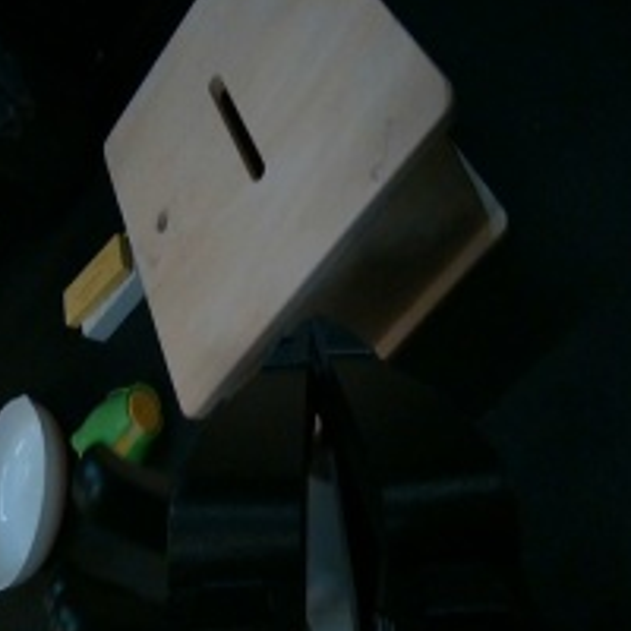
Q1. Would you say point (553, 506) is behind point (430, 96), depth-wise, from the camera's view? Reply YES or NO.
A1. YES

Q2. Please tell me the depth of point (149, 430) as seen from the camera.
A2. 34.3 cm, roughly.

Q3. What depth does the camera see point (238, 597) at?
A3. Somewhere near 7.1 cm.

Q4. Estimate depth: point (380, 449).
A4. About 8.2 cm.

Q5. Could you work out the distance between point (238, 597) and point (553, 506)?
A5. 19.5 cm or so.

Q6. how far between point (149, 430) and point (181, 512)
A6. Around 29.0 cm, point to point.

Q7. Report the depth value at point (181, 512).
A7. 7.2 cm, roughly.

